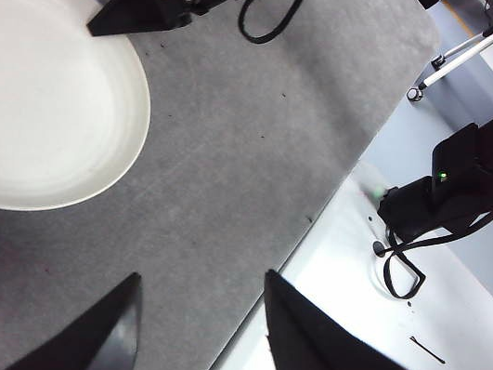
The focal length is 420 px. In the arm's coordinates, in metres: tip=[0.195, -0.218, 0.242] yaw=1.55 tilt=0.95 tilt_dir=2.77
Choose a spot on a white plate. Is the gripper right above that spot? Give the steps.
White plate: at (27, 110)
Where the gripper would land: (69, 365)
Error right in the picture ≈ -0.065 m
Error up in the picture ≈ 0.167 m
Picture right, in the arm's axes = (cos(yaw), sin(yaw)) = (cos(1.55), sin(1.55)) = (0.021, 1.000)
Picture up, in the arm's axes = (-sin(yaw), cos(yaw)) = (-1.000, 0.021)
Move = error right × picture right + error up × picture up = -0.065 × (0.021, 1.000) + 0.167 × (-1.000, 0.021) = (-0.168, -0.061) m
Target = tip + move = (0.195, -0.218) + (-0.168, -0.061) = (0.027, -0.279) m
Distance to move = √((-0.168)² + (-0.061)²) = 0.179 m
Lined up (within 0.02 m)? 0.179 ≥ 0.02, so no
